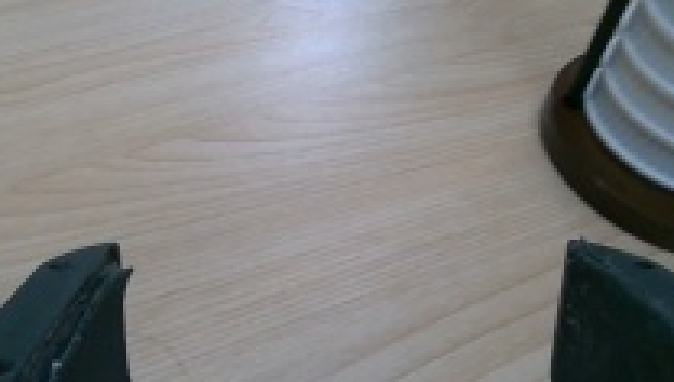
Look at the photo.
**Question:** So how far away from us is point (546, 131) in this picture?
**Answer:** 27.6 cm

**Question:** So how far away from us is point (4, 296) in this picture?
**Answer:** 19.5 cm

**Question:** So how far away from us is point (458, 199) in this picture?
**Answer:** 25.1 cm

**Question:** So how far away from us is point (341, 318) in this picture?
**Answer:** 21.0 cm

